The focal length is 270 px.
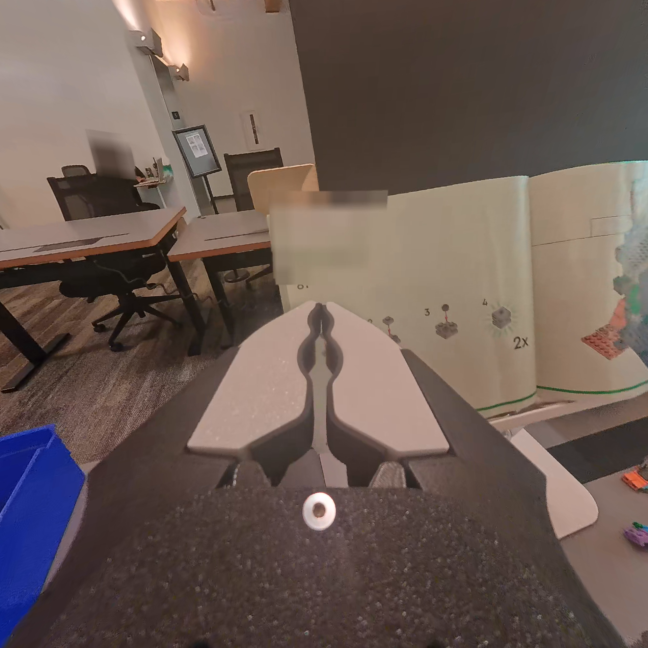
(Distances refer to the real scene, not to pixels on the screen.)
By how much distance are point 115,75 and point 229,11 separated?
106.82 inches

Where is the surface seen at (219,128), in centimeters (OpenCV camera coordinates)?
(-192.0, -358.8, 499.6)

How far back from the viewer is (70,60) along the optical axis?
283.3cm

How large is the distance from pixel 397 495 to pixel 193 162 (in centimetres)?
262.2

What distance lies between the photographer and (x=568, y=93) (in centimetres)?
19.8

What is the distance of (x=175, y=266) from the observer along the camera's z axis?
5.241ft

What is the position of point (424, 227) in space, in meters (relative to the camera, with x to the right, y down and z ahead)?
(0.070, -0.067, 0.190)

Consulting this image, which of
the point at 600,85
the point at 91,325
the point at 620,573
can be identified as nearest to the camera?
the point at 600,85

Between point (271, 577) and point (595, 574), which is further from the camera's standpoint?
point (595, 574)

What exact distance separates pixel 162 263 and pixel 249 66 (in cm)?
514.8

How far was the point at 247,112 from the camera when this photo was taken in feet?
16.344

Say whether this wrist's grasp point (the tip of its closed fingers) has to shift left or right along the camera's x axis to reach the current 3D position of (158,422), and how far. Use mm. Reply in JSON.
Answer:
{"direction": "left", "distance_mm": 40}

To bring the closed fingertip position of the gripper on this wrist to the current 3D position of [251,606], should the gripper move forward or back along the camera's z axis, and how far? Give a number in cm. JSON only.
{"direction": "back", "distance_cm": 10.5}

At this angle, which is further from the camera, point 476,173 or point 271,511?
point 476,173

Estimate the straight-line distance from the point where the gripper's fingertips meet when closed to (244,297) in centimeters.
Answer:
224.2

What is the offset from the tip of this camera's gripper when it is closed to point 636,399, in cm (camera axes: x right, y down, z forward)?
(48.1, 12.5, 27.4)

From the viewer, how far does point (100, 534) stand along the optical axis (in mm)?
48

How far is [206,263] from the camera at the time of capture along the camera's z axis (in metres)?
1.419

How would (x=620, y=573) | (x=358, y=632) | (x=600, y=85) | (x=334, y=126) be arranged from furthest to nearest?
(x=620, y=573) > (x=600, y=85) > (x=334, y=126) > (x=358, y=632)

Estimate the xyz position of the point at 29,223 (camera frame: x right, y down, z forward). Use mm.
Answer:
(-3636, -1242, 3353)

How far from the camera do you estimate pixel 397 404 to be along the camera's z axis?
0.246 feet

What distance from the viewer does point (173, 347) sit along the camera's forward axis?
1.810 m

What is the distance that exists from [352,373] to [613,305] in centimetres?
23.6

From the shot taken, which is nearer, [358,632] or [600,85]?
[358,632]

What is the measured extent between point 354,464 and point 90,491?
0.060m

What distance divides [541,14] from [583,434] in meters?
0.466

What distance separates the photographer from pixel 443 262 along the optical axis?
19.4cm
